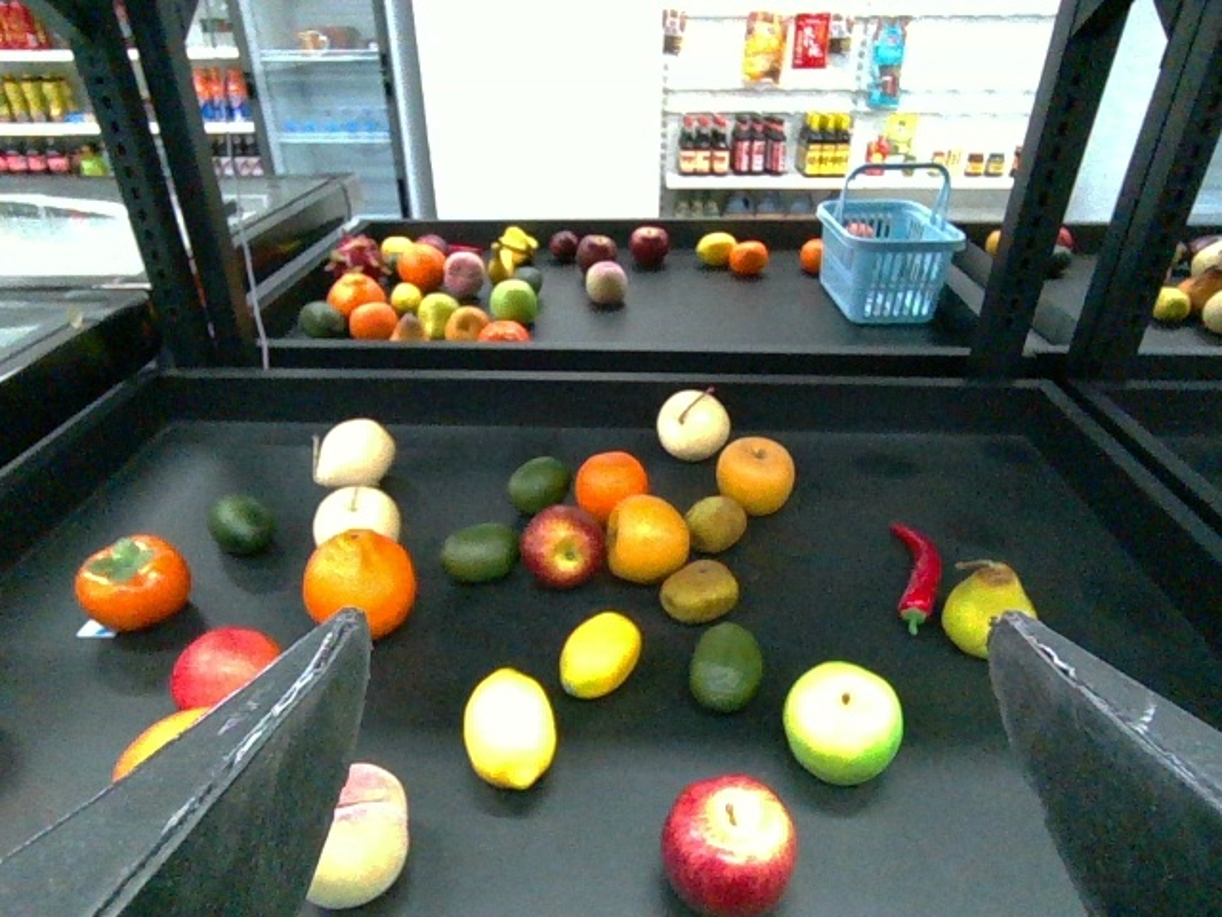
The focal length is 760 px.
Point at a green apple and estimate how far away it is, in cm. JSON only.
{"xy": [841, 719], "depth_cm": 54.0}
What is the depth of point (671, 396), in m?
0.984
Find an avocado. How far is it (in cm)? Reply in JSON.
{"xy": [726, 665], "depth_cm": 60.0}
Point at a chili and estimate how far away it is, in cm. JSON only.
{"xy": [917, 575], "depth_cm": 72.8}
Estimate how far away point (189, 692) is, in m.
0.546
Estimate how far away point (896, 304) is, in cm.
141.9
